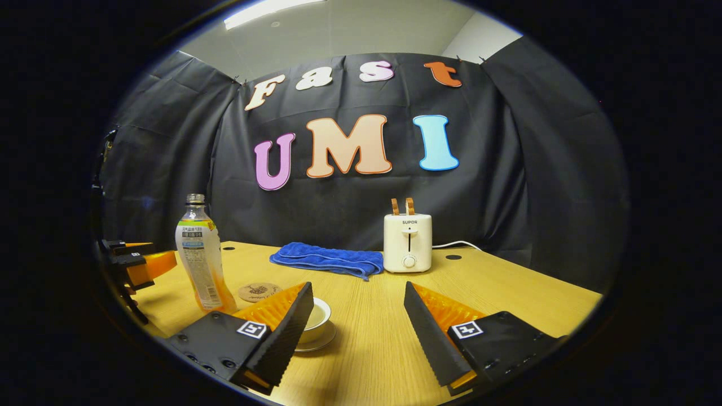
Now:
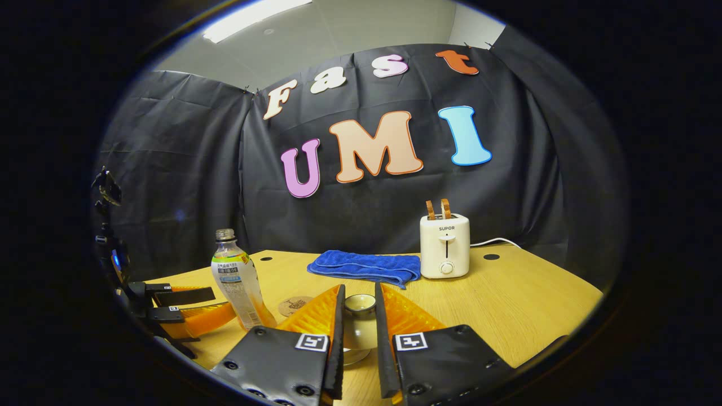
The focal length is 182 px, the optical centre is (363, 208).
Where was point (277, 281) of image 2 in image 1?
[239, 269]
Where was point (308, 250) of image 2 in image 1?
[271, 243]
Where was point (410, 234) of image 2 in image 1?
[373, 234]
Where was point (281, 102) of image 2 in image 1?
[264, 95]
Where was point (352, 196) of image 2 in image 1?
[320, 192]
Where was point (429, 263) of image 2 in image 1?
[392, 257]
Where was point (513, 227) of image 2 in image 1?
[475, 232]
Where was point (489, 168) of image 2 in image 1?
[455, 175]
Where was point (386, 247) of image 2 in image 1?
[348, 245]
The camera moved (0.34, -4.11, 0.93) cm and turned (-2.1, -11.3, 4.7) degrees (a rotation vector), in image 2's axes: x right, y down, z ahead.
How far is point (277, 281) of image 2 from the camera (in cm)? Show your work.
In image 1: (239, 269)
Lens distortion: too large to triangulate
Estimated depth ~ 45.1 cm
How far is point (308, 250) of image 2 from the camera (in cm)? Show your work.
In image 1: (271, 243)
Lens distortion: too large to triangulate
Estimated depth ~ 83.1 cm
